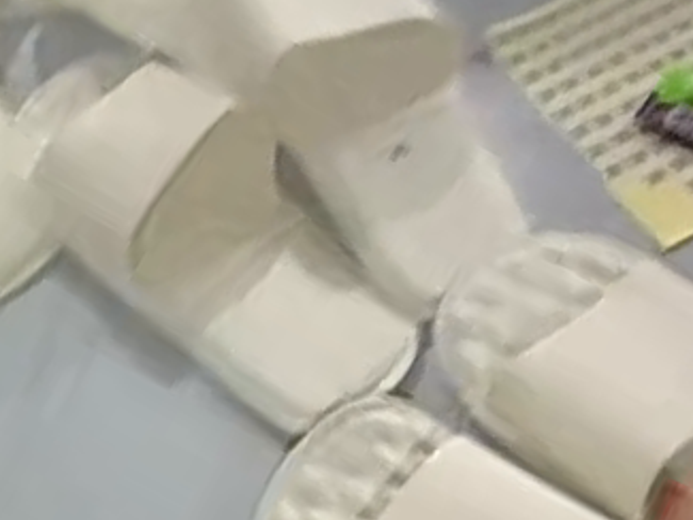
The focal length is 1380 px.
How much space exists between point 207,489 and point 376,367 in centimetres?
8.8

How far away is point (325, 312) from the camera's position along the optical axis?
24.32 inches

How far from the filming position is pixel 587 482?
21.83 inches

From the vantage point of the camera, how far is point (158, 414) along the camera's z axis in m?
0.593

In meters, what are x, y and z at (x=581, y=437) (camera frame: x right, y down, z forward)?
(0.096, 0.072, 0.563)

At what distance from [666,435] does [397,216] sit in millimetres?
161

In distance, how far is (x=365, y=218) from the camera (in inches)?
24.66

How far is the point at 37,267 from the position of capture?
0.641m

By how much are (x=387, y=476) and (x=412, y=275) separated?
0.317 feet

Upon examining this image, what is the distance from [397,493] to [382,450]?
0.090 ft

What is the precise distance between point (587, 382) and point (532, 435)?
0.032m

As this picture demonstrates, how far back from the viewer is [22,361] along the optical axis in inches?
23.31

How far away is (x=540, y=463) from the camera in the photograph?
1.855 ft

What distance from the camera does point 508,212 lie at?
64.2cm

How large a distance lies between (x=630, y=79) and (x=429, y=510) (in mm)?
262

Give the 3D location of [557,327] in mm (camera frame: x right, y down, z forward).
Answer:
(91, 29, 592)

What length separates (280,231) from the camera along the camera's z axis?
0.632 meters

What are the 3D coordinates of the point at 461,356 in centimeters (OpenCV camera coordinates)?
(5.0, 4.1, 59.5)
